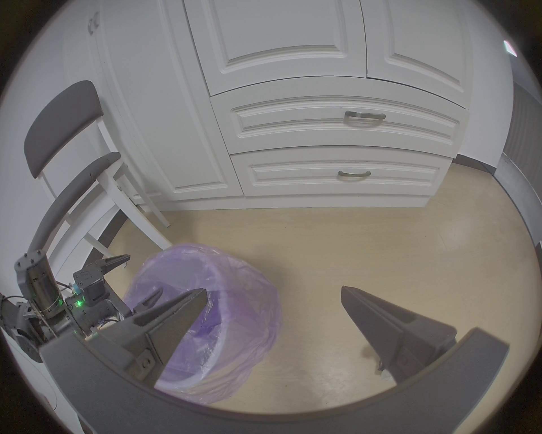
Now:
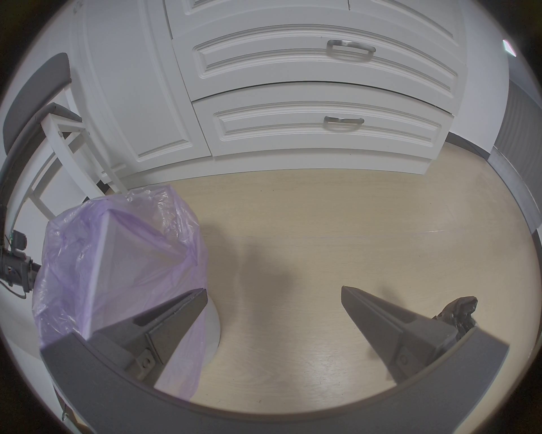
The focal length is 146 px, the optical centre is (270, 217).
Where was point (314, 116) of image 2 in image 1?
[330, 171]
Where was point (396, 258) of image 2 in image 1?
[387, 286]
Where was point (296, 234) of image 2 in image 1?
[313, 267]
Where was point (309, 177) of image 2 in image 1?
[324, 216]
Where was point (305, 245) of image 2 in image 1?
[319, 275]
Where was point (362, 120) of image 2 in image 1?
[370, 173]
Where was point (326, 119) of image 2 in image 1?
[339, 173]
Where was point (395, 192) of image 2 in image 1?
[394, 229]
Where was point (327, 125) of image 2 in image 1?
[340, 177]
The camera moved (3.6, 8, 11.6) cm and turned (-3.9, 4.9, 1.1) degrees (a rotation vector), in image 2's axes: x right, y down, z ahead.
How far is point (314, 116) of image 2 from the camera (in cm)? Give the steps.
In image 1: (330, 171)
Lens distortion: too large to triangulate
Estimated depth ≈ 32.5 cm
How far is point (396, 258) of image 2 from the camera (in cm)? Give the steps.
In image 1: (387, 286)
Lens distortion: too large to triangulate
Estimated depth ≈ 25.4 cm
